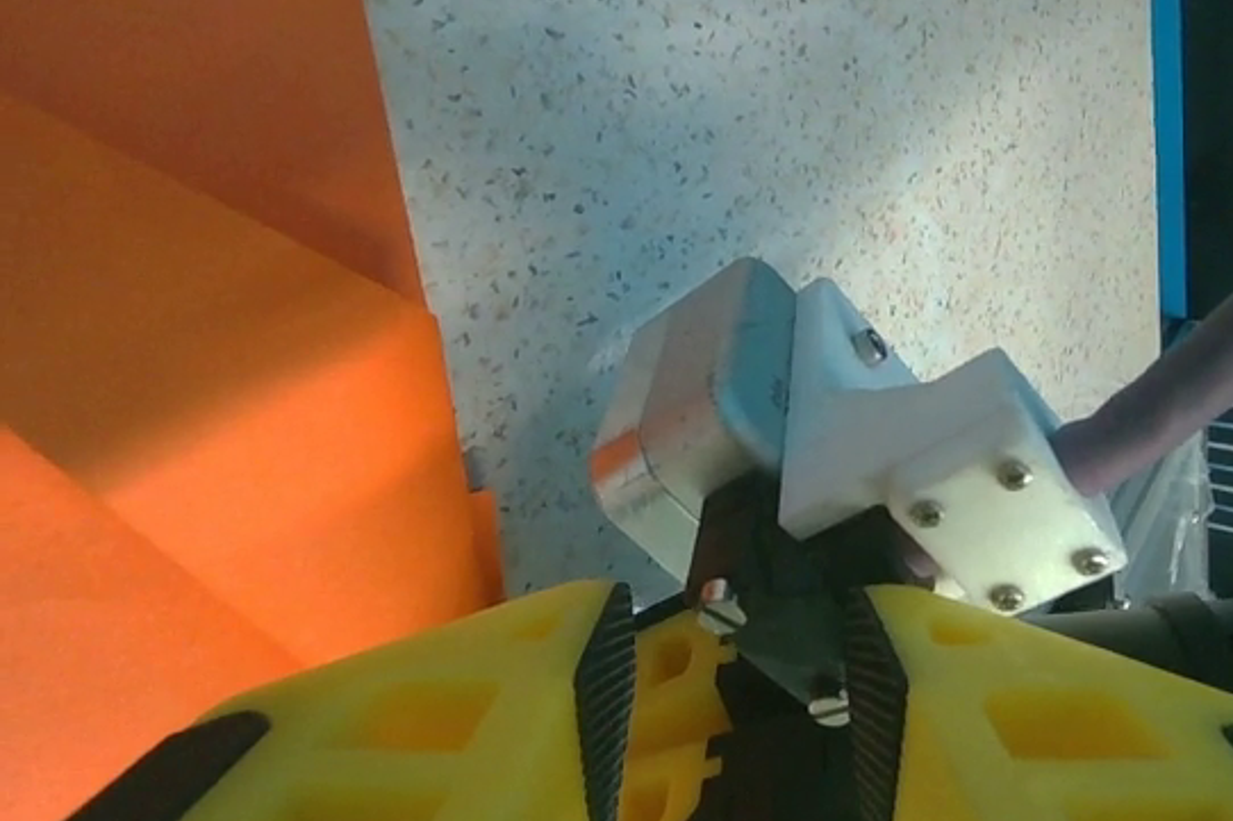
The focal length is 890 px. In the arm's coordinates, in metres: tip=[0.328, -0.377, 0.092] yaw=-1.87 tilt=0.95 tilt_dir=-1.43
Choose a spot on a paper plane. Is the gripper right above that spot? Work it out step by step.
Paper plane: pixel (185, 394)
Spot straight below the gripper: (737, 623)
Gap right in the image ≈ -0.024 m
Gap up in the image ≈ 0.017 m
Image right, in the arm's axes = (cos(yaw), sin(yaw)) = (cos(-1.87), sin(-1.87)) = (-0.295, -0.956)
Image up, in the arm's axes = (-sin(yaw), cos(yaw)) = (0.956, -0.295)
Move = gap right × image right + gap up × image up = -0.024 × (-0.295, -0.956) + 0.017 × (0.956, -0.295) = (0.023, 0.018) m
Goal = tip + move = (0.328, -0.377) + (0.023, 0.018) = (0.351, -0.359) m
Distance to move = √(0.023² + 0.018²) = 0.029 m
Lined up (within 0.02 m)? 0.029 ≥ 0.02, so no
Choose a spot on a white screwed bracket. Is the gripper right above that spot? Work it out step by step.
White screwed bracket: pixel (956, 462)
Spot straight below the gripper: (737, 623)
Gap right in the image ≈ 0.006 m
Gap up in the image ≈ 0.020 m
Image right, in the arm's axes = (cos(yaw), sin(yaw)) = (cos(-1.87), sin(-1.87)) = (-0.295, -0.956)
Image up, in the arm's axes = (-sin(yaw), cos(yaw)) = (0.956, -0.295)
Move = gap right × image right + gap up × image up = 0.006 × (-0.295, -0.956) + 0.020 × (0.956, -0.295) = (0.017, -0.012) m
Goal = tip + move = (0.328, -0.377) + (0.017, -0.012) = (0.345, -0.389) m
Distance to move = √(0.017² + (-0.012)²) = 0.021 m
Lined up (within 0.02 m)? 0.021 ≥ 0.02, so no
